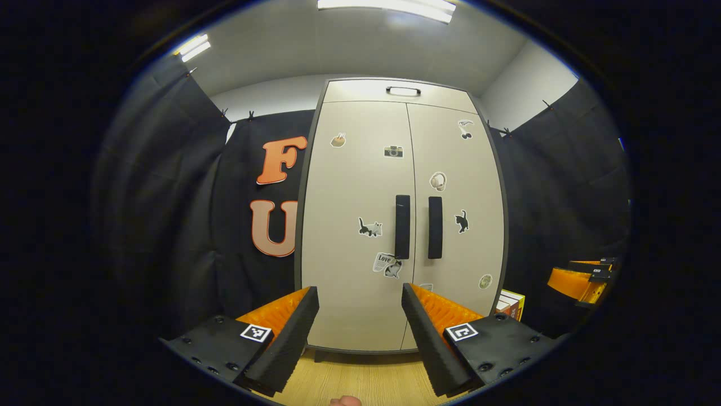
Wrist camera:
How far does the camera sit from the pale shoe cabinet at (x=361, y=186)? Answer in inches.
15.4 inches
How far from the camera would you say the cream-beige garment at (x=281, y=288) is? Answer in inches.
not in view
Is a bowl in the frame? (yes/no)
no
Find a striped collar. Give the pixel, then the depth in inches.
no striped collar visible
distance from camera to the surface at (x=477, y=190)? Answer in inches.
14.3 inches
